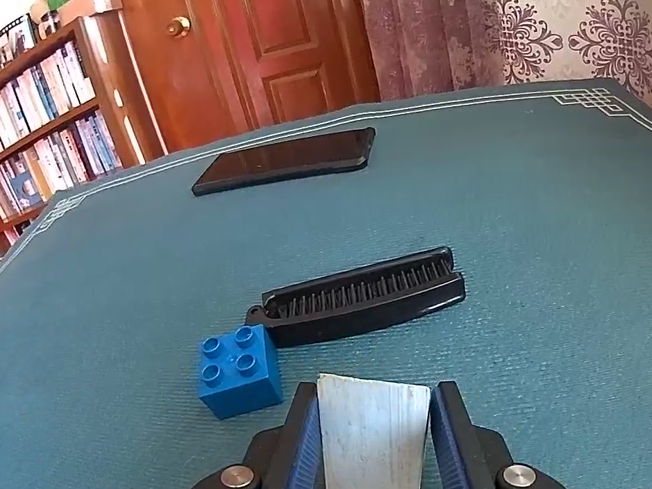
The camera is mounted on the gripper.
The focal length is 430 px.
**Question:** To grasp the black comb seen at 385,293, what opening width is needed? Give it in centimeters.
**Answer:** 3.0 centimeters wide.

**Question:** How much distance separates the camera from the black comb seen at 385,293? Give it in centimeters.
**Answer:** Close to 18.8 centimeters.

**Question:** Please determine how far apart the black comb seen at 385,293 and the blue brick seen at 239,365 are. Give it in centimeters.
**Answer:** About 7.0 centimeters apart.

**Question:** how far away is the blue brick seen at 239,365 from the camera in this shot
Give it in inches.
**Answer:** Its depth is about 6.4 inches.

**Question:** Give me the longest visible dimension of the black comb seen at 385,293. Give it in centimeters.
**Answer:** 9.0 centimeters.

